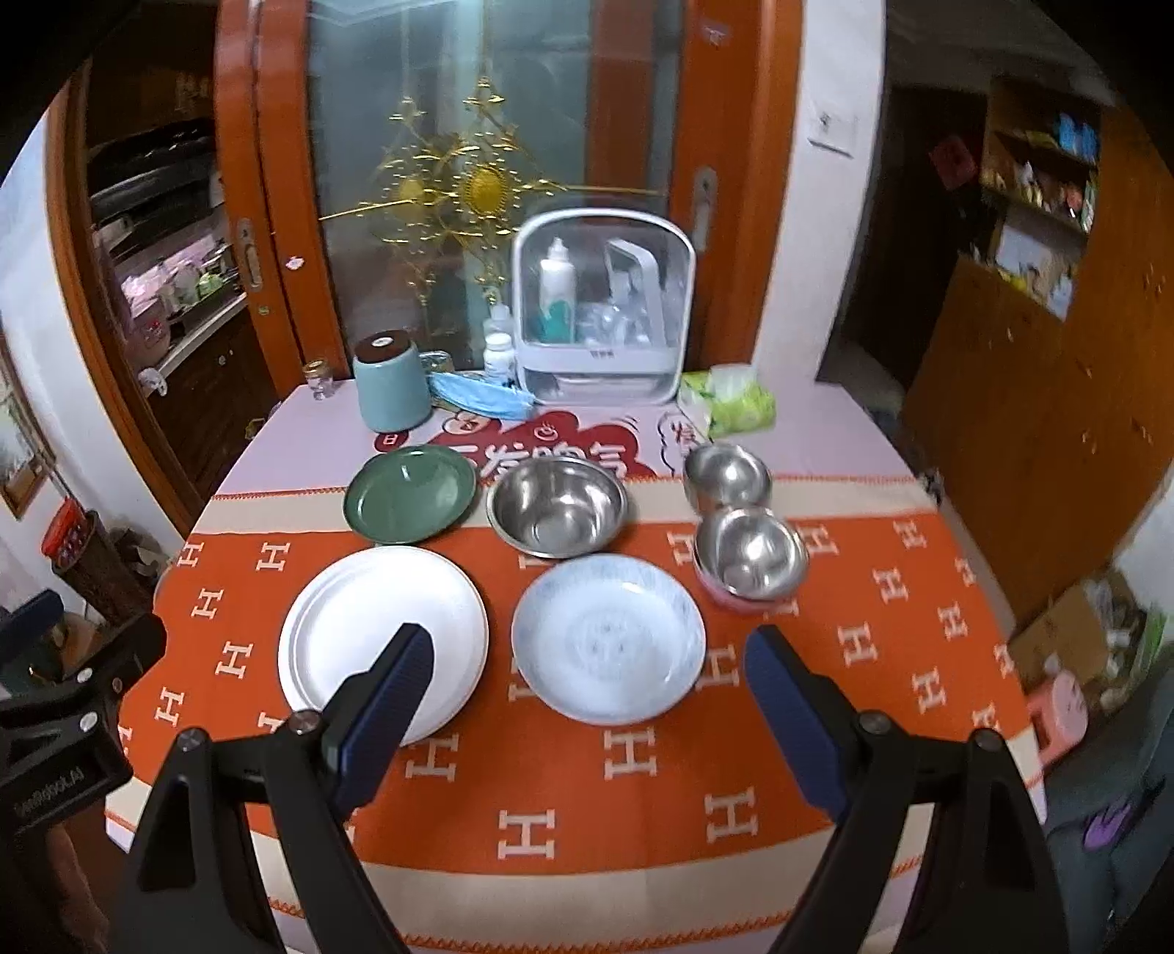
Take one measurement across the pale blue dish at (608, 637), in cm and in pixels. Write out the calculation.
Real size ~ 17.9 cm
Edges: (511, 639), (706, 639)
Size in pixels = 706 - 511 = 195 px
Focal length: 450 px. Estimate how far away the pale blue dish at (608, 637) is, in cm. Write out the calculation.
Distance from the camera = focal length * real size / size in pixels = 450 * 17.9 / 195 = 41.3 cm
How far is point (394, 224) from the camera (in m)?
0.606
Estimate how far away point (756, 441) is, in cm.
65.7
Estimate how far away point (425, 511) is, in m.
0.527
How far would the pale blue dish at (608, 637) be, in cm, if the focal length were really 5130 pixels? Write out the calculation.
Distance from the camera = focal length * real size / size in pixels = 5130 * 17.9 / 195 = 470.9 cm
